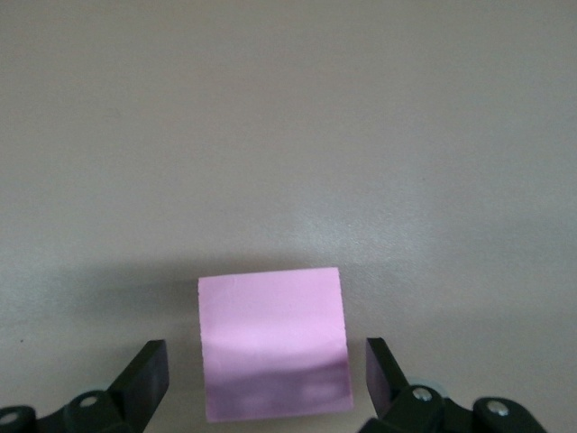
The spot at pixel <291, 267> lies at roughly 20.7 centimeters from the camera.
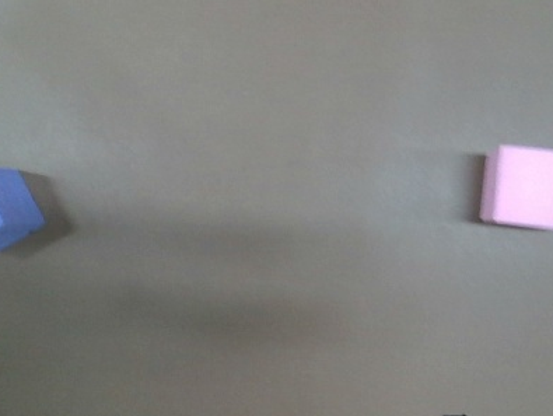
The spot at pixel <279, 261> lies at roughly 49.6 centimeters from the camera.
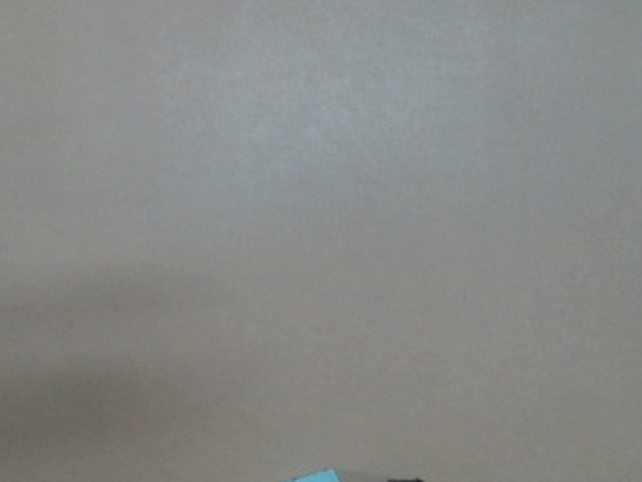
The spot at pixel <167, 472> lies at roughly 61.9 centimeters from the camera.
